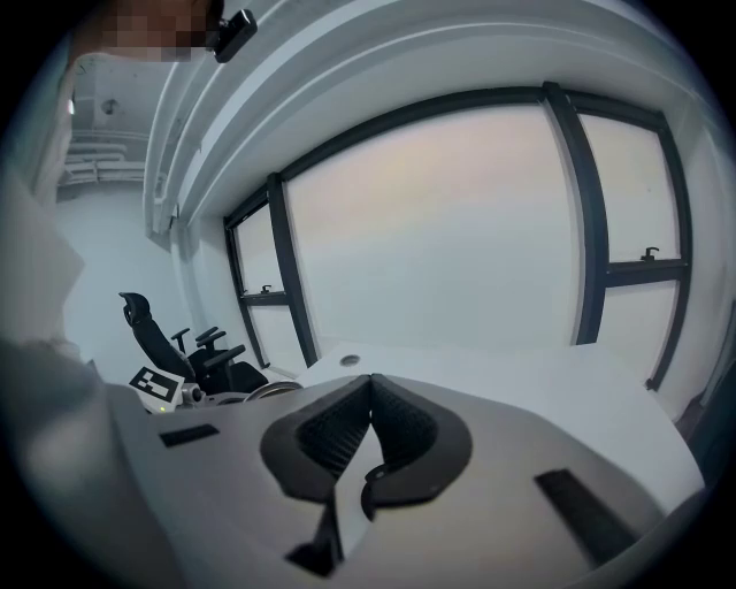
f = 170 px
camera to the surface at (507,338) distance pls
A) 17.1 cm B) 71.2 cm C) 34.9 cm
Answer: B)
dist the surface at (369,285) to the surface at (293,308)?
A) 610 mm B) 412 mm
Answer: A)
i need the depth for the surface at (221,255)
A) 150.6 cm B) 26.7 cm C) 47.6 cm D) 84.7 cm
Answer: A)
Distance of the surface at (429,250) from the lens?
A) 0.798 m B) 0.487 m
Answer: A)
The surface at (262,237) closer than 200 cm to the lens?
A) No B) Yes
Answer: B)
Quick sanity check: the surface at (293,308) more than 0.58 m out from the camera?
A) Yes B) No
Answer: A)
